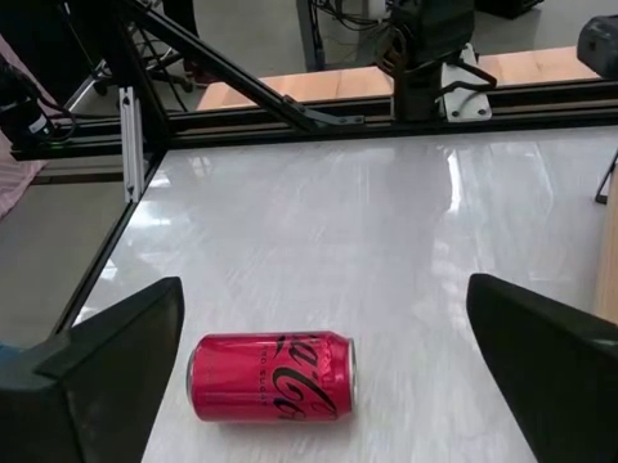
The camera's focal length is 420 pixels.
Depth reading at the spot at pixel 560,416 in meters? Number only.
0.079
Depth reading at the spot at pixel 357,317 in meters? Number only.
0.385
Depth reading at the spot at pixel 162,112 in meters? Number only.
0.587
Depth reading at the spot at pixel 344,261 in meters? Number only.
0.431
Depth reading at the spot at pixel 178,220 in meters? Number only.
0.512
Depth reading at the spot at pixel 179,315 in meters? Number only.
0.103
